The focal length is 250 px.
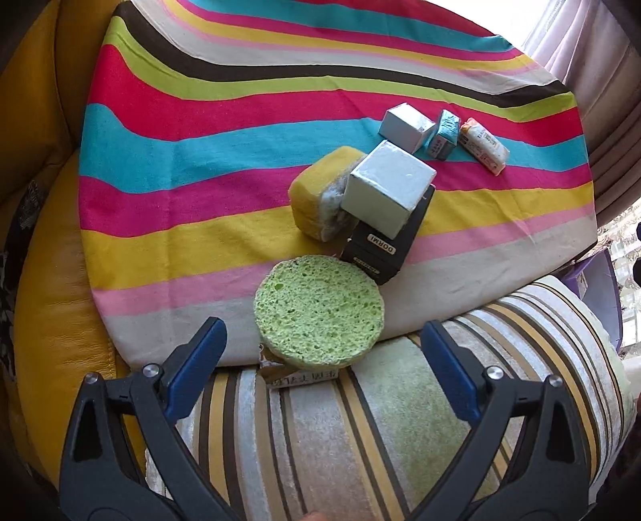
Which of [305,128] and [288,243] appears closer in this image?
[288,243]

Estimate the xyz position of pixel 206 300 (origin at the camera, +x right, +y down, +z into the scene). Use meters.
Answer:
(-0.085, 0.034, 0.165)

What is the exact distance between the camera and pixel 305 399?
5.27 inches

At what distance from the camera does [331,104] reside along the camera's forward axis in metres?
0.257

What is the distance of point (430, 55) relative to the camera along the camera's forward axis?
0.385m

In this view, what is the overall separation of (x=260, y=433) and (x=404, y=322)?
129 millimetres

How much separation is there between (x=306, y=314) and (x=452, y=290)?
131mm

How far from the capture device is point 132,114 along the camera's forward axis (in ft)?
0.529

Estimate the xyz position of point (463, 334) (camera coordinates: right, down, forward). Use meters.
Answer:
(0.109, 0.062, 0.163)

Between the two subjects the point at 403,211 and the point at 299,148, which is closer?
the point at 403,211

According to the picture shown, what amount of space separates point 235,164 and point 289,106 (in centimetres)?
10.4

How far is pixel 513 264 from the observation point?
0.691ft

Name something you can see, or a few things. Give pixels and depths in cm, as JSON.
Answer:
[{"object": "yellow sponge", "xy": [316, 192], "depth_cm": 14.7}, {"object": "round green sponge", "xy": [319, 312], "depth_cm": 14.3}, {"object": "black box", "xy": [384, 244], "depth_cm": 15.4}, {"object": "rainbow-striped cloth", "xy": [200, 132], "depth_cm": 21.7}, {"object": "grey-white box", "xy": [386, 189], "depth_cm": 12.7}]

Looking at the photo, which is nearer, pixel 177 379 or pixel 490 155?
pixel 177 379

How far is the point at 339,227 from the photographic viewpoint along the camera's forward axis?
6.83 inches

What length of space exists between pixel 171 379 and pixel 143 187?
19.3 centimetres

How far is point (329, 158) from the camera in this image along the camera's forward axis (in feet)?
0.537

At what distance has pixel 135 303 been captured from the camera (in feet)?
0.497
